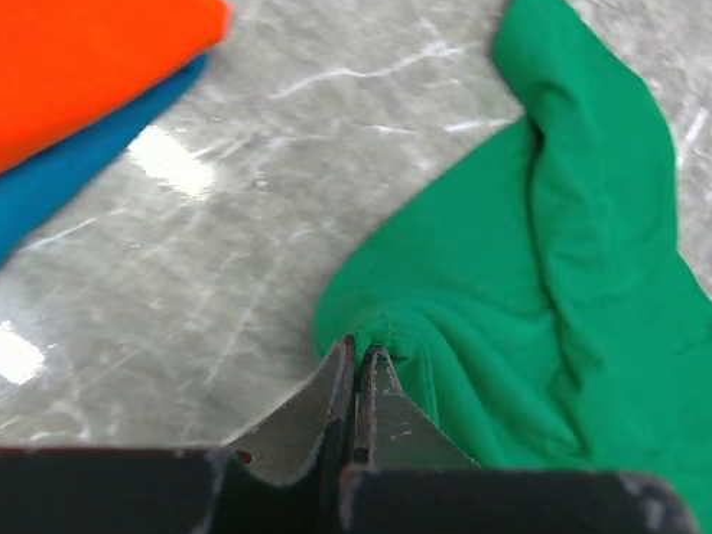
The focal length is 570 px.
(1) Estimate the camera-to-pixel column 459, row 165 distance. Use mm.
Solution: About 336mm
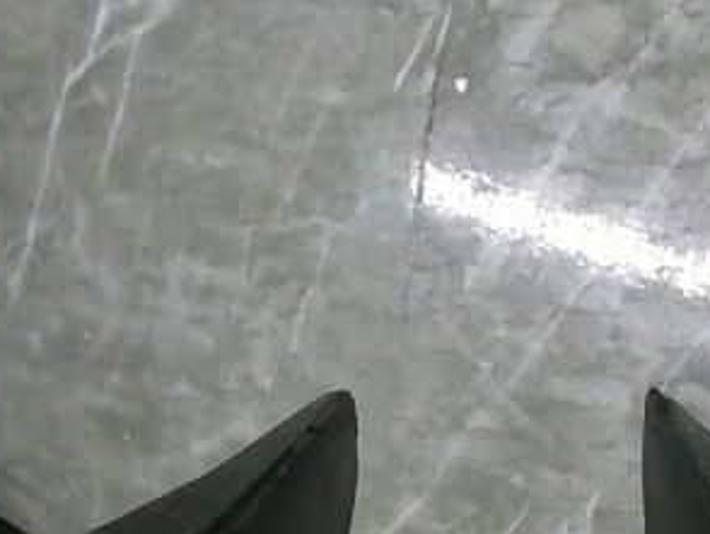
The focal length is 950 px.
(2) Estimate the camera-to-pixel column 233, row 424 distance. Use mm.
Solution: About 366mm
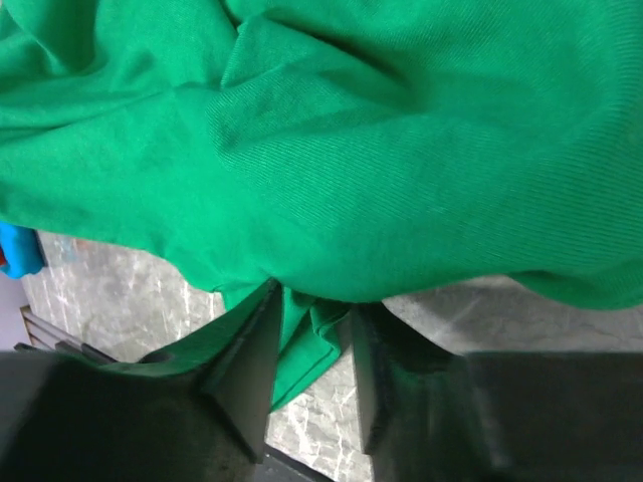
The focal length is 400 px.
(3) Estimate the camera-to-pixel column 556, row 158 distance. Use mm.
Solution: About 70mm
